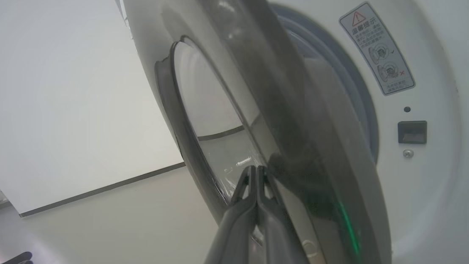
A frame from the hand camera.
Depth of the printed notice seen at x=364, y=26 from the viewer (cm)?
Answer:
The camera is separated from the printed notice seen at x=364, y=26 by 17 cm.
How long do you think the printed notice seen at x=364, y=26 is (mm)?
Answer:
In the real world, the longest dimension of the printed notice seen at x=364, y=26 is about 78 mm.
